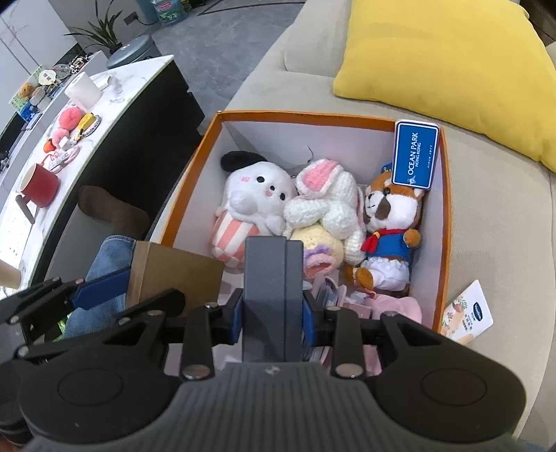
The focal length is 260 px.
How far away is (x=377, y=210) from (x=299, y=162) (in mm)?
98

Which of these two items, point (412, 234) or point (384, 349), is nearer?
point (384, 349)

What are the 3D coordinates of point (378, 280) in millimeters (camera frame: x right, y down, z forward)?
(92, 39, 201)

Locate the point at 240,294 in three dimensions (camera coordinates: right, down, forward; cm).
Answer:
(-1.5, 2.8, 11.6)

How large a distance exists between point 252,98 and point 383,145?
294mm

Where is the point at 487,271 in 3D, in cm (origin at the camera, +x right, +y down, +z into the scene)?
(25.1, 4.2, 21.2)

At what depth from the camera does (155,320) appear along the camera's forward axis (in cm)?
7.7

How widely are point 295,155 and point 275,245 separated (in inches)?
6.32

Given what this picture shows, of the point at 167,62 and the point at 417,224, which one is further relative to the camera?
the point at 167,62

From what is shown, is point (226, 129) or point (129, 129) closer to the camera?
point (226, 129)

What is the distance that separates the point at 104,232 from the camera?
56.9cm

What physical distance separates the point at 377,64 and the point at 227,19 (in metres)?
1.913

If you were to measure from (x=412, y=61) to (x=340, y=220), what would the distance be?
26.5cm

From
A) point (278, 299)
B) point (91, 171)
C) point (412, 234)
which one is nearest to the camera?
point (278, 299)

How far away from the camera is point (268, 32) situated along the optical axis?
3.939ft

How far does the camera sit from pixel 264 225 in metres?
0.236

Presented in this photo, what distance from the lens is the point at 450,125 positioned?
0.278 m

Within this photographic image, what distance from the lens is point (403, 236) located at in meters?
0.195

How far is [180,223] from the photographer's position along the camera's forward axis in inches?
8.08

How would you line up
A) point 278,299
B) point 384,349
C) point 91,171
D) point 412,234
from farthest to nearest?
point 91,171, point 412,234, point 278,299, point 384,349

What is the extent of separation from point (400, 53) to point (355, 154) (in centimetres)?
19.9

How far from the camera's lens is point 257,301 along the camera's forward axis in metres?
0.113

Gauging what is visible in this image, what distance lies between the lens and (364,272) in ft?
0.654
